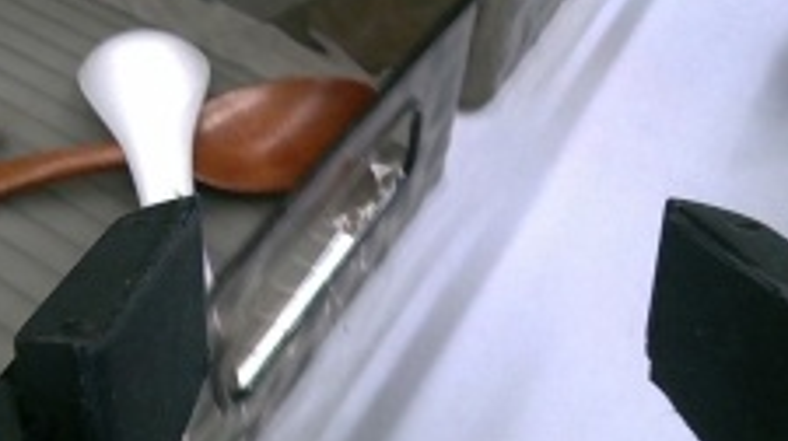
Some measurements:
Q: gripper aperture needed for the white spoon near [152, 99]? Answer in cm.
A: About 3.3cm.
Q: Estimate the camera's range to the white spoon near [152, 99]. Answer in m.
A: It's 0.234m away.
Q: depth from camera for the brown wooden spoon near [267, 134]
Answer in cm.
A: 23.1cm, roughly.
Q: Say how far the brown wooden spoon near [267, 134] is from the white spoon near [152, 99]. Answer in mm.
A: It's about 38mm.
